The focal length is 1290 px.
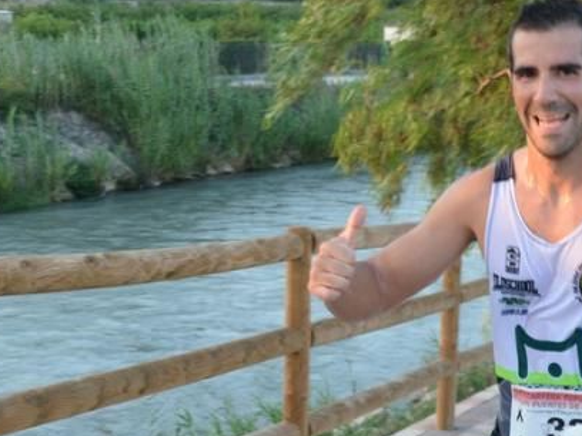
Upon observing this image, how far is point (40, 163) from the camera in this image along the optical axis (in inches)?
1008

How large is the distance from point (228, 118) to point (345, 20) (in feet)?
65.1

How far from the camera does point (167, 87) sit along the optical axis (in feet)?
96.7

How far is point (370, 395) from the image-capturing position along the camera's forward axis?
239 inches

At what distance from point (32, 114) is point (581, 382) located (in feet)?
84.3

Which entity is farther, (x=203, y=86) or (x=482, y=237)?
(x=203, y=86)

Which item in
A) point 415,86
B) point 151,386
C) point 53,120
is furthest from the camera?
point 53,120

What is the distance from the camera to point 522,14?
9.77 feet

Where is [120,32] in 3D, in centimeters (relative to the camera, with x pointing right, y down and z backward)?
(-408, -446, -3085)

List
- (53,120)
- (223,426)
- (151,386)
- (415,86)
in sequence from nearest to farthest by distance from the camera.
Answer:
(151,386) < (223,426) < (415,86) < (53,120)

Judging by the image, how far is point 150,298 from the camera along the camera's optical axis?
16474 millimetres

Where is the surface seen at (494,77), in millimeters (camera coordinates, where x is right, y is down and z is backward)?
(1627, -1124, -10388)

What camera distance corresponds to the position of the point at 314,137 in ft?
106

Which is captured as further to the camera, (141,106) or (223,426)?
(141,106)

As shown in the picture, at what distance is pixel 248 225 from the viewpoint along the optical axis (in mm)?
21444

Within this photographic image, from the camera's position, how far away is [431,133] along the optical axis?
11.4 meters

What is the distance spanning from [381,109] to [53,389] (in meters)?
7.82

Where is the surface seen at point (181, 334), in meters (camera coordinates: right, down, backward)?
(-1.21, 1.29, -14.28)

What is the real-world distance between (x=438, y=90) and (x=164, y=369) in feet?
22.4

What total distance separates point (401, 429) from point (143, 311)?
27.4ft

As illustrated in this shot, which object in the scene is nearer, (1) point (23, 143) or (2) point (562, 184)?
(2) point (562, 184)

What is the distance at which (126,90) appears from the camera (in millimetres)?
28842

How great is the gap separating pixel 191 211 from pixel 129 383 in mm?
20004
